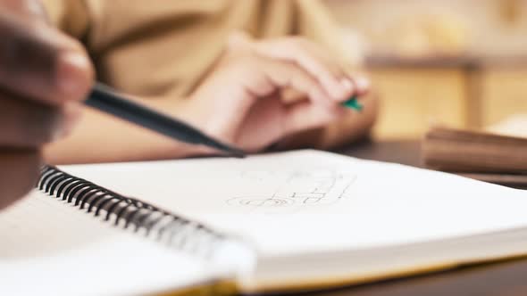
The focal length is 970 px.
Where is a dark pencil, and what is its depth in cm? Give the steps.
Location: (153, 119)
Opposite edges: (90, 94), (244, 155)
Size in pixels = sqrt((244 - 90)^2 + (155 - 94)^2) = 166 px
Real size: about 8.4 cm
Distance = focal length * real size / size in pixels = 970 * 8.4 / 166 = 49.1 cm
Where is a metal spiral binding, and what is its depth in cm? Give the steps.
Location: (129, 212)
Opposite edges: (40, 176), (213, 246)
Size in pixels = sqrt((213 - 40)^2 + (246 - 176)^2) = 187 px
Real size: about 9.7 cm
Distance = focal length * real size / size in pixels = 970 * 9.7 / 187 = 50.3 cm
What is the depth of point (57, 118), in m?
0.470
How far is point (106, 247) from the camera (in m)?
0.477
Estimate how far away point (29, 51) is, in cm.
44.5
